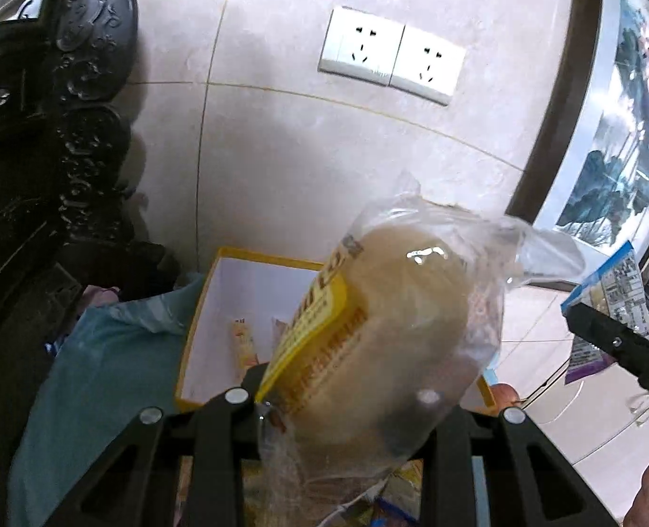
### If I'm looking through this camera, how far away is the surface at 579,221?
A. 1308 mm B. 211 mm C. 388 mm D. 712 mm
C

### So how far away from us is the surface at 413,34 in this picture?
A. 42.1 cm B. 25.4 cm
B

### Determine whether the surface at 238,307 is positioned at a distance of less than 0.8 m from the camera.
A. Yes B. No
A

